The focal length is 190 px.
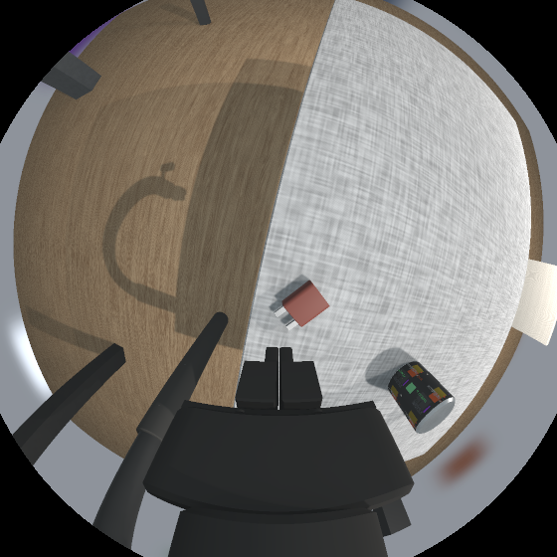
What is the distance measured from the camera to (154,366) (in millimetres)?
1111

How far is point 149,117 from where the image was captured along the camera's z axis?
2.445 ft

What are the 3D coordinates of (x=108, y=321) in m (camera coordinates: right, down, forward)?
(-1.289, 0.329, 1.035)

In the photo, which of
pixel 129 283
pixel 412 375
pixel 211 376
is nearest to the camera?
pixel 412 375

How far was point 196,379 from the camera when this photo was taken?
1.751 ft

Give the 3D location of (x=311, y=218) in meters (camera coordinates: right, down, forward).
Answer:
(0.037, -0.067, 0.204)

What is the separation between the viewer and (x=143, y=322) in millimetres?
1035

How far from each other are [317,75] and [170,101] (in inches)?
50.54

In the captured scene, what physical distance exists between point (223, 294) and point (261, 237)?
1.201 feet

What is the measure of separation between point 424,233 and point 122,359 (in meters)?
1.798

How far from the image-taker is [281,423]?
0.061 metres

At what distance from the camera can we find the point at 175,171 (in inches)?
33.49

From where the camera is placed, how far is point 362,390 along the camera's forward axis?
0.260m

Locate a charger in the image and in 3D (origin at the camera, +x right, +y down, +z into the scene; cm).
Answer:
(302, 304), at (2.6, 2.8, 20.5)

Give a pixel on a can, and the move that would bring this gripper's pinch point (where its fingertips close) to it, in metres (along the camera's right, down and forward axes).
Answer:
(420, 397), offset (0.197, 0.109, 0.050)

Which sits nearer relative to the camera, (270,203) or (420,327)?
(420,327)

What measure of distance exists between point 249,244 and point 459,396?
106.2cm

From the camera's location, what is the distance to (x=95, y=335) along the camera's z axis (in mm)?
1065

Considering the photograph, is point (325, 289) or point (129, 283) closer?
point (325, 289)
